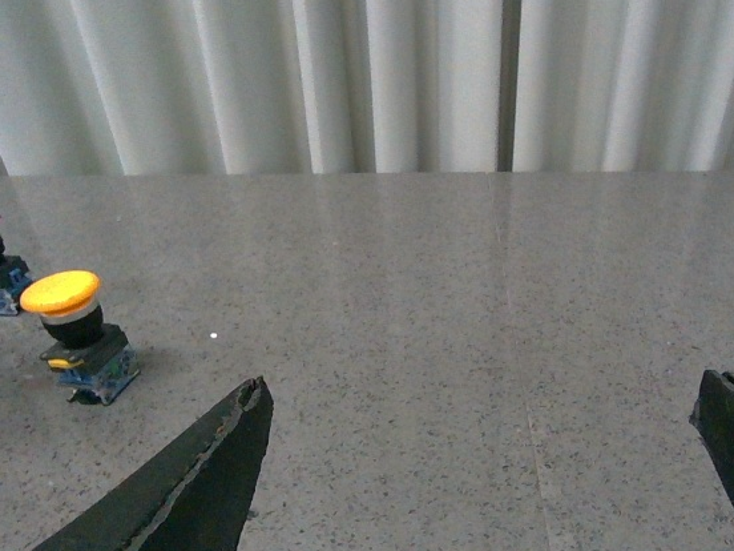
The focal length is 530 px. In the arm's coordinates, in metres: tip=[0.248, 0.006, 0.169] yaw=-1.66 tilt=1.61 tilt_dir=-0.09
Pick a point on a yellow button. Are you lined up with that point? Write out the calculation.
Yellow button: at (75, 334)
Going straight down, the gripper lands: below the picture
Gap right in the picture ~ -0.208 m
Gap up in the picture ~ 0.164 m
Picture right, in the arm's axes = (cos(yaw), sin(yaw)) = (cos(-1.66), sin(-1.66)) = (-0.089, -0.996)
Picture up, in the arm's axes = (-sin(yaw), cos(yaw)) = (0.996, -0.089)
Move = gap right * picture right + gap up * picture up = -0.208 * (-0.089, -0.996) + 0.164 * (0.996, -0.089) = (0.182, 0.193) m
New position = tip + move = (0.248, 0.006) + (0.182, 0.193) = (0.430, 0.199) m
Distance to move = sqrt(0.182**2 + 0.193**2) = 0.265 m
Lined up (within 0.02 m)? 0.265 >= 0.02, so no
